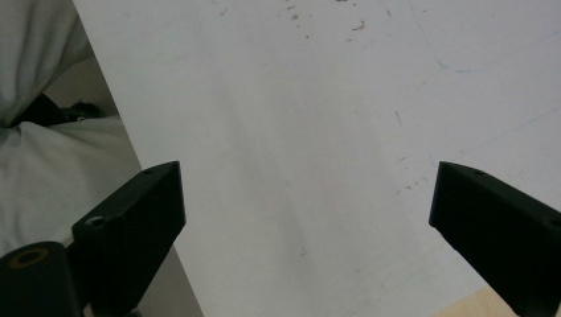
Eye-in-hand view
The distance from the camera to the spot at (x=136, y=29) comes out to 26.1 cm.
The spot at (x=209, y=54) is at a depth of 26.5 cm.
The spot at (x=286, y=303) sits 25.4 cm from the camera.
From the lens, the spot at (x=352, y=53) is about 27.8 cm away.
